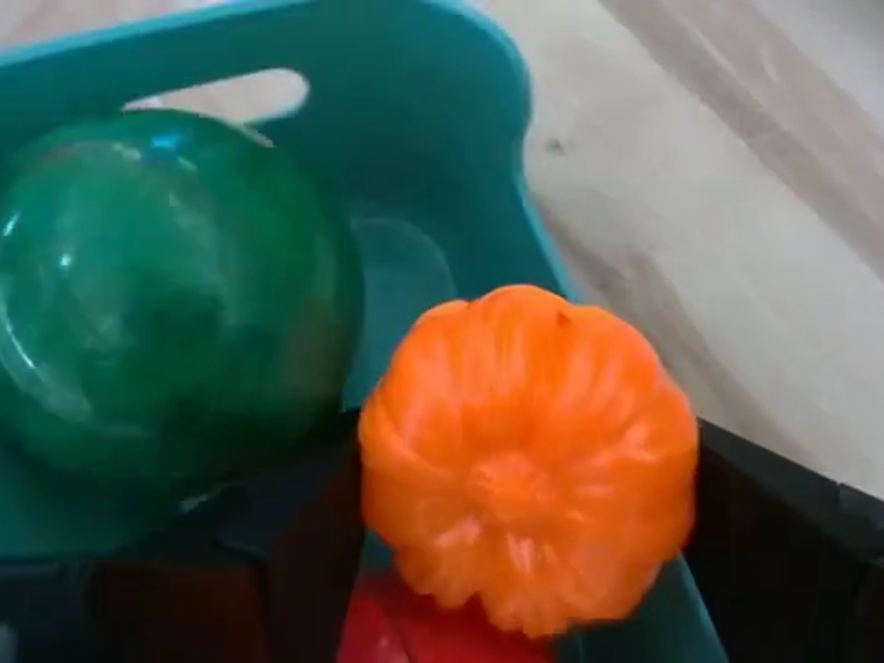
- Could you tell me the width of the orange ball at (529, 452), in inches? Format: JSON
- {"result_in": 2.0}
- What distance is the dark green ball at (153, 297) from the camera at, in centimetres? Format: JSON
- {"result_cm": 8.3}
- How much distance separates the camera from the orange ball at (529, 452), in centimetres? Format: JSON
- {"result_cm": 8.0}
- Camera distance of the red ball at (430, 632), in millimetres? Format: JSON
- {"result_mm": 90}
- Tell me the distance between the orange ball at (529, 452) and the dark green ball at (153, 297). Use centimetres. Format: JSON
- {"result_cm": 5.6}
